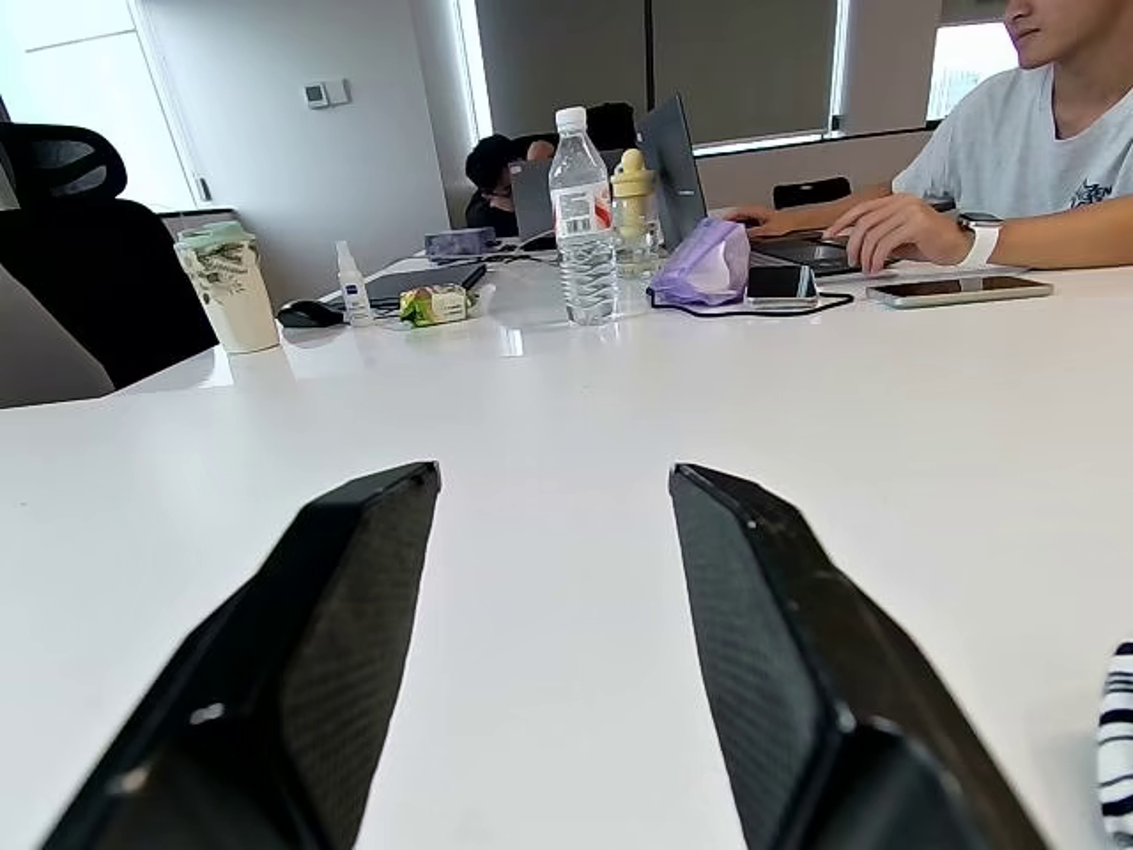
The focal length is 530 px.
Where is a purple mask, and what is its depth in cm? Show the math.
Position in the image: (707, 266)
Edge pixels: (664, 262), (747, 262)
Span in pixels = 747 − 664 = 83 px
Actual span ≈ 10.8 cm
Depth = focal length × actual span ÷ span in pixels = 530 × 10.8 ÷ 83 = 69.0 cm
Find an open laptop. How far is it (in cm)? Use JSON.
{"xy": [673, 169], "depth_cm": 79.3}
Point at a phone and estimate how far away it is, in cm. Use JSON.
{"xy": [956, 289], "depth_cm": 59.0}
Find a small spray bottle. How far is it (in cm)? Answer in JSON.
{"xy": [356, 285], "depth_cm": 76.4}
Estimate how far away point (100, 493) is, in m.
0.389
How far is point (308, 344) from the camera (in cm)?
75.2
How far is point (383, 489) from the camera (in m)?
0.080
